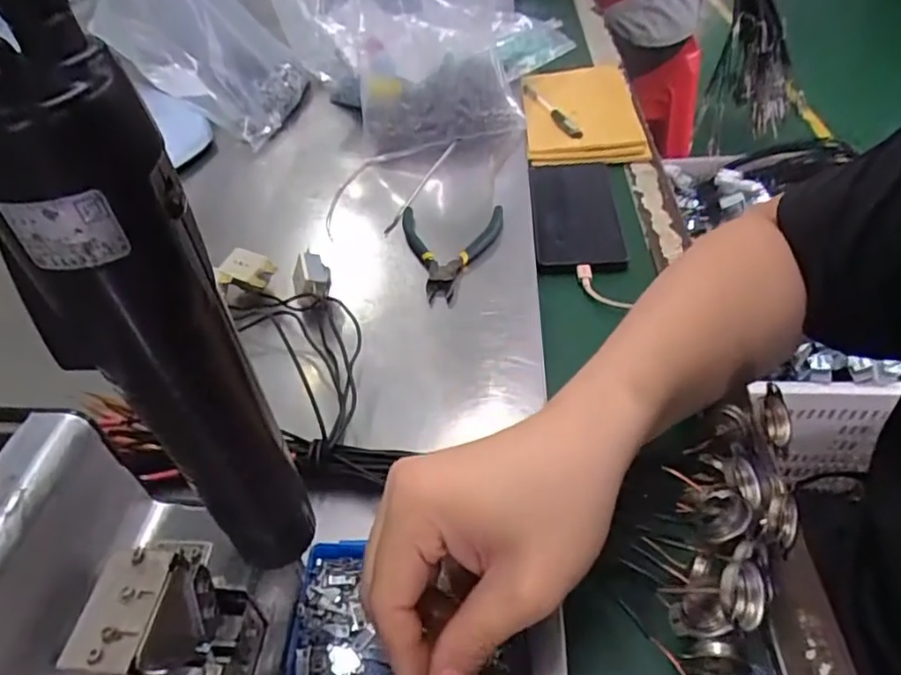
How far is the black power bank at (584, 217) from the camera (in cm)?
58.0
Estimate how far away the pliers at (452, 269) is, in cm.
51.6
